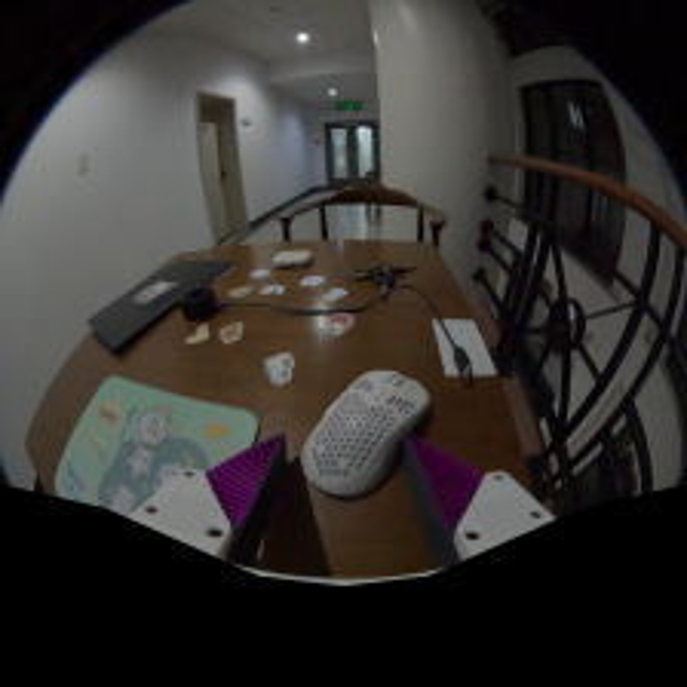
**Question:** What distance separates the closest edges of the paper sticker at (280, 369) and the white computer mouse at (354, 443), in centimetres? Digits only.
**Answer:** 7.6

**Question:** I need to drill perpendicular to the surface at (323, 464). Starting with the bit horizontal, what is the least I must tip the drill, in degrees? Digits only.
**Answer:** 55

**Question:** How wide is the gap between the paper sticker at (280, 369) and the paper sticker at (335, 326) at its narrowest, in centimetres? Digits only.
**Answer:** 5.4

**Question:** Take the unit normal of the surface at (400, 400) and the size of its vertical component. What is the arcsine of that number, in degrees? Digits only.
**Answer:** 66

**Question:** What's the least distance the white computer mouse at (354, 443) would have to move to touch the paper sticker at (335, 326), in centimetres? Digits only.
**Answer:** 11.0

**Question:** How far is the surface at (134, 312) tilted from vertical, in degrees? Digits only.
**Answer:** 88

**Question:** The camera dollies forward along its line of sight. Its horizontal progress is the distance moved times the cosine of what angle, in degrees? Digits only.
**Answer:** 40

